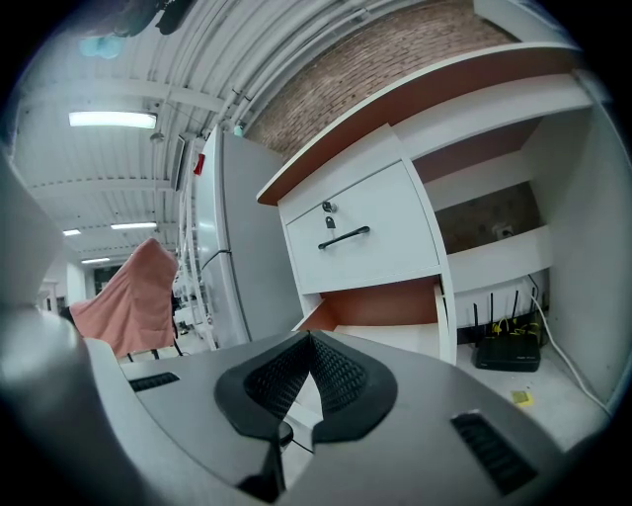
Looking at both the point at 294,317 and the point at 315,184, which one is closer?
the point at 315,184

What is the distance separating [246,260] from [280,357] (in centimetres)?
63.3

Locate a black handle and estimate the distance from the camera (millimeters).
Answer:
[347, 235], 251 millimeters

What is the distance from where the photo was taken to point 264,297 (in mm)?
656

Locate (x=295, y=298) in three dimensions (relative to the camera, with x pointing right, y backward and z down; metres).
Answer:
(-0.109, -0.804, 0.241)

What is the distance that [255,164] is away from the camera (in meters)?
0.805

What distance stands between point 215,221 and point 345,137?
59.5 cm

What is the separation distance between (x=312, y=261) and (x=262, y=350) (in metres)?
0.258

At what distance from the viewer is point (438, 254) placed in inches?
6.83

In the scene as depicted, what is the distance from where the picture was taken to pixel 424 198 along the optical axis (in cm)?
17.8

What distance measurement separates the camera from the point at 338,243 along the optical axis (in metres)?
0.281

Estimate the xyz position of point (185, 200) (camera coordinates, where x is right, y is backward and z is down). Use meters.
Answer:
(-1.202, -1.073, -0.511)

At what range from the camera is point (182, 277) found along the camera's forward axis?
1532 millimetres

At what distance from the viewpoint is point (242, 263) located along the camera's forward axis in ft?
2.024

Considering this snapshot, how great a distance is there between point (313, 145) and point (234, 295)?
0.583m

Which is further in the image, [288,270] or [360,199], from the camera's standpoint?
[288,270]

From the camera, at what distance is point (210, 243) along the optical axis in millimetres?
619

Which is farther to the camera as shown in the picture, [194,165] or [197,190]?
[194,165]
